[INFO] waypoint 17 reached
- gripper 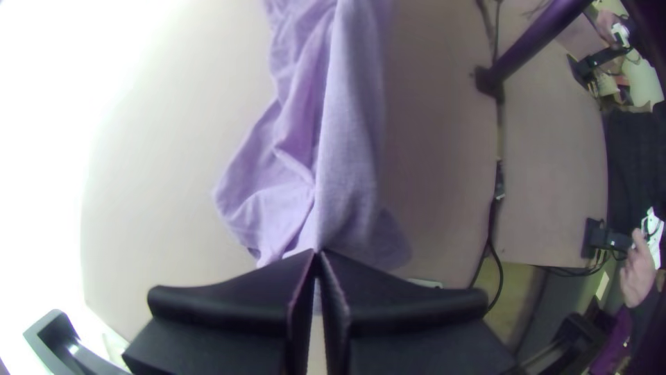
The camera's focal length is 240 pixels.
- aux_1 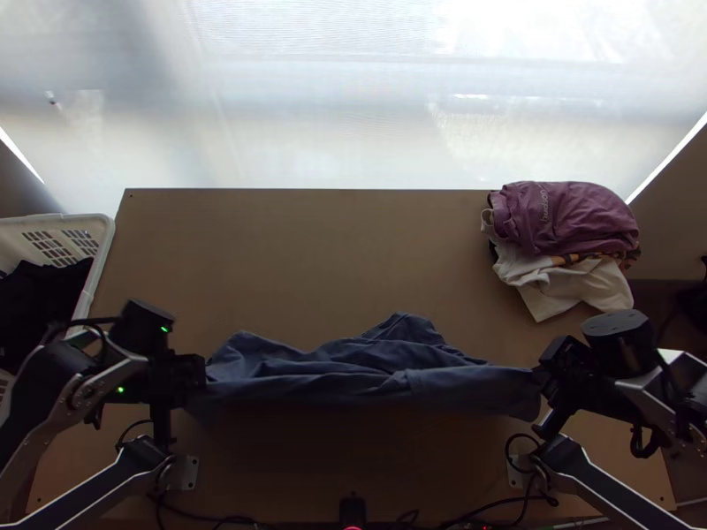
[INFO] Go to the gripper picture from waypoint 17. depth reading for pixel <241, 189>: 11.2 inches
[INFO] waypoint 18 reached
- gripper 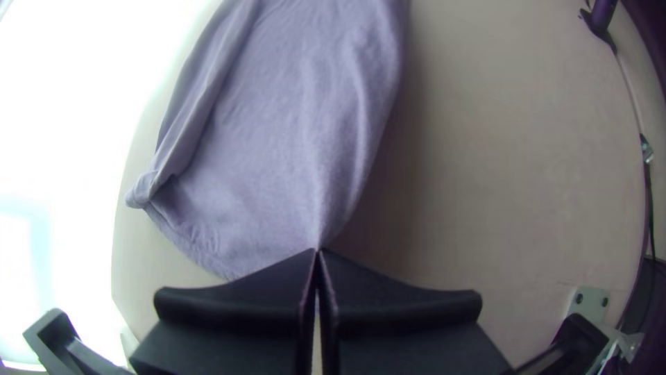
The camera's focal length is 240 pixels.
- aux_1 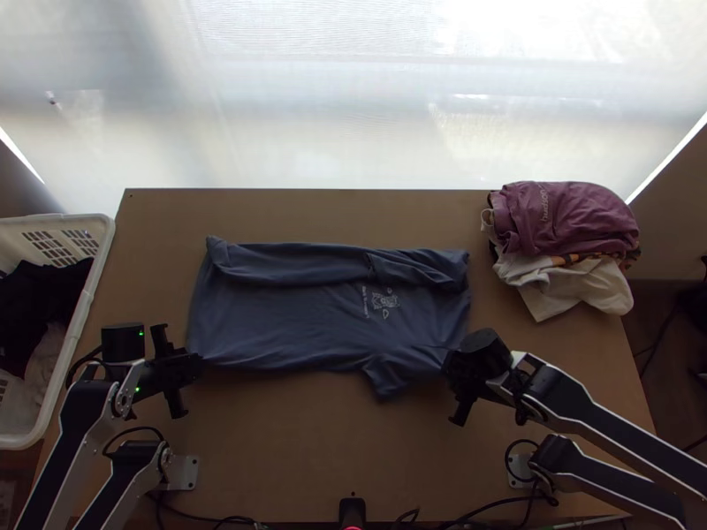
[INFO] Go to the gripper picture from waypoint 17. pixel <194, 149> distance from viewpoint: 12.0 inches
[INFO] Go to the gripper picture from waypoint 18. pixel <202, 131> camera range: 9.7 inches
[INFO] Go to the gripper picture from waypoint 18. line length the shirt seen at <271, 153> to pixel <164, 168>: 5.6 inches
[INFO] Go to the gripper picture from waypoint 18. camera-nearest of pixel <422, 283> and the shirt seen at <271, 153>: pixel <422, 283>
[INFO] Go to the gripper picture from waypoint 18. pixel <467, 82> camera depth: 5.4 inches
